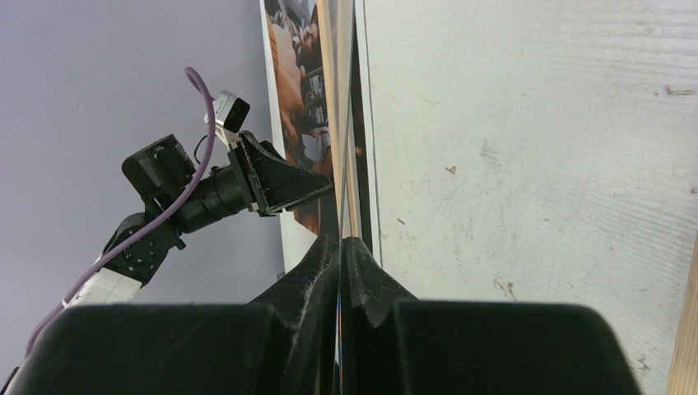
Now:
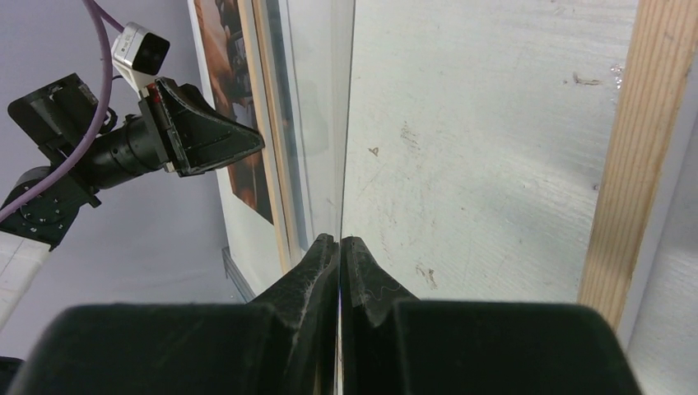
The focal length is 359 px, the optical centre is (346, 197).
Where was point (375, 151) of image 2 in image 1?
[452, 169]
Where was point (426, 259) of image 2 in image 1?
[505, 272]
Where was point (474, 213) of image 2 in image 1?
[559, 223]
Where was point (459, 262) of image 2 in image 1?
[542, 273]
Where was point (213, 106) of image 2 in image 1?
[282, 143]
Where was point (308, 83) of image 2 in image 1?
[384, 111]
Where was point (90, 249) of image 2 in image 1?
[162, 269]
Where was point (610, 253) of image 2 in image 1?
out of view
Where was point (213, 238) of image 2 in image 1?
[270, 264]
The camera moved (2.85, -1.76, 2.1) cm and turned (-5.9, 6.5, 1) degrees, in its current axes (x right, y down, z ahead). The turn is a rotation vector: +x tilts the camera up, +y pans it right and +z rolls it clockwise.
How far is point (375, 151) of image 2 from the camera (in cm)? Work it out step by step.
Match in image 1: (452, 169)
Lens distortion: small
With the camera's turn undone = (452, 169) rotated by (5.9, -6.5, -1) degrees = (409, 131)
Disparity in x = 409 − 375 = 34 px
Pixels from centre = 409 − 346 = 63 px
Depth = (focal length × move right − pixels from centre × move ahead) ÷ disparity = (359 × 2.85 − 63 × 2.1) ÷ 34 = (1023.15 − 132.3) ÷ 34 = 890.85 ÷ 34 = 26.2 cm
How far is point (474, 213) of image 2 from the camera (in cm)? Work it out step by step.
Match in image 1: (559, 223)
Lens distortion: small
With the camera's turn undone = (559, 223) rotated by (5.9, -6.5, -1) degrees = (507, 182)
Disparity in x = 507 − 474 = 33 px
Pixels from centre = 507 − 346 = 161 px
Depth = (focal length × move right − pixels from centre × move ahead) ÷ disparity = (359 × 2.85 − 161 × 2.1) ÷ 33 = (1023.15 − 338.1) ÷ 33 = 685.05 ÷ 33 = 20.8 cm
